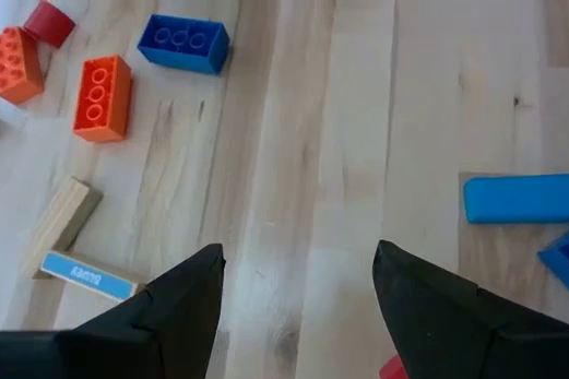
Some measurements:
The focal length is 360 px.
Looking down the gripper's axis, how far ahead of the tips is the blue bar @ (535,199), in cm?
8.5
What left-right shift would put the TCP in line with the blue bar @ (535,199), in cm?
13.8 to the right
